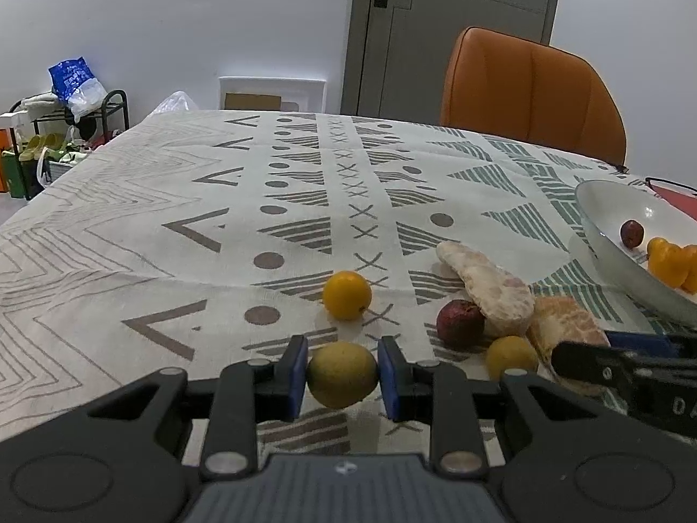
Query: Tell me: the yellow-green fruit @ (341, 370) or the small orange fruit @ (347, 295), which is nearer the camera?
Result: the yellow-green fruit
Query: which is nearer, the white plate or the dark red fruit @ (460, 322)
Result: the dark red fruit
